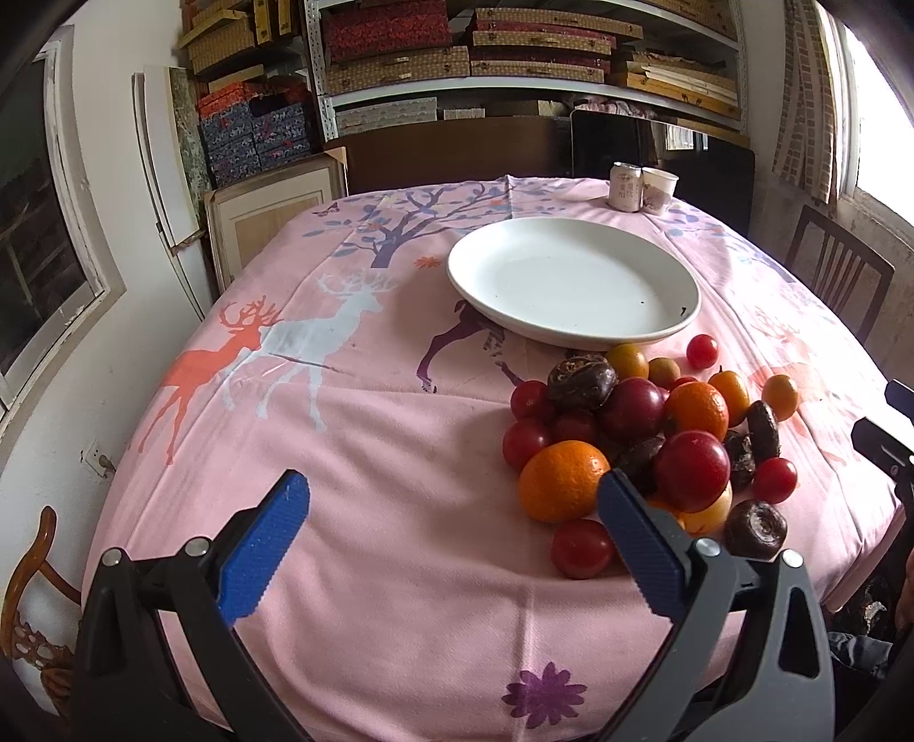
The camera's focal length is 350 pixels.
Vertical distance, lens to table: 18 centimeters
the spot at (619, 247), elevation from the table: 3 centimeters
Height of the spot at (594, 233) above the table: 4 centimeters
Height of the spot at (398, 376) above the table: 0 centimeters
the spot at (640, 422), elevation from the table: 4 centimeters
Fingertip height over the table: 7 centimeters
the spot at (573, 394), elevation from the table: 5 centimeters
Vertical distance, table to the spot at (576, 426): 3 centimeters
